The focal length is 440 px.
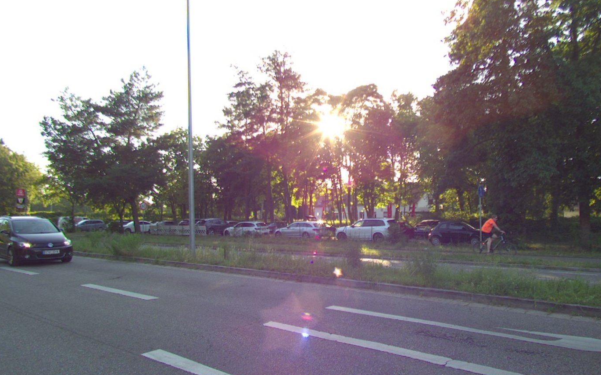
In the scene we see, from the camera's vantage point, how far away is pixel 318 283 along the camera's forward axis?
954 cm

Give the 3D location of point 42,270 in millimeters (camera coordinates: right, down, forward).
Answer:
(-7678, 2422, 13174)

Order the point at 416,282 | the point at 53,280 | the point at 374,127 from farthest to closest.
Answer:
the point at 374,127 → the point at 53,280 → the point at 416,282

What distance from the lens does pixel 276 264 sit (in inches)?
459

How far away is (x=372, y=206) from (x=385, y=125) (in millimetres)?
8651

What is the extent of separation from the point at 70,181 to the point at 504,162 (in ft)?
106

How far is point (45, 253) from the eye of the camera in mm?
14592

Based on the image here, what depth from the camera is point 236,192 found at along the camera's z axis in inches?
2165

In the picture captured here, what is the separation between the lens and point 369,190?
45047mm

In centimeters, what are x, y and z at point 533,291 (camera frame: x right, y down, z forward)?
(393, 171, 718)

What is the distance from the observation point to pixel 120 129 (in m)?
39.3

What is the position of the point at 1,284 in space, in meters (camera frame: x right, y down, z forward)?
(-6.96, 2.22, 10.31)

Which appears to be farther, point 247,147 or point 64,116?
point 247,147

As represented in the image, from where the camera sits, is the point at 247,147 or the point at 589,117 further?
the point at 247,147

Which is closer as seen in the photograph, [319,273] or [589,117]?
[319,273]

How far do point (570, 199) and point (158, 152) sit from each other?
36.7 metres

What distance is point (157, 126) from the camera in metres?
44.8

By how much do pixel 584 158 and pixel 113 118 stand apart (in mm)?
36012

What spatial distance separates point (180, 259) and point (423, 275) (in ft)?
25.8

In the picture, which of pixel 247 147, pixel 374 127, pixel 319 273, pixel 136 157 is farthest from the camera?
pixel 247 147

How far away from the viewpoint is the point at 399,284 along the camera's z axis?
8.35 metres

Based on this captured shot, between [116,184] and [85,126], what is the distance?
27.2 ft

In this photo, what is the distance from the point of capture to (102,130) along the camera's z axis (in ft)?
134
